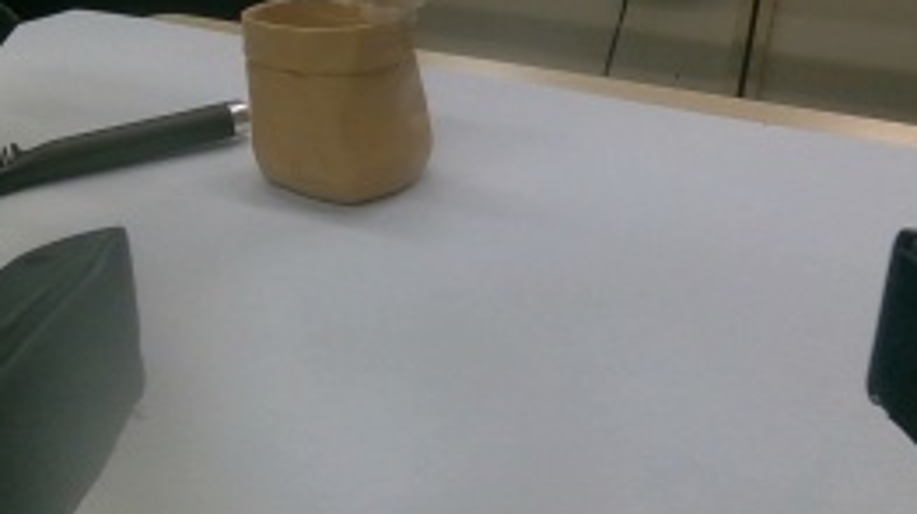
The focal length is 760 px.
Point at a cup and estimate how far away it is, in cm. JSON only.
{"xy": [344, 131], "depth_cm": 32.3}
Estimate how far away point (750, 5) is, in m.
1.414
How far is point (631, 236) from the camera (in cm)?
31.4
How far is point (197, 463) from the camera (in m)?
0.205
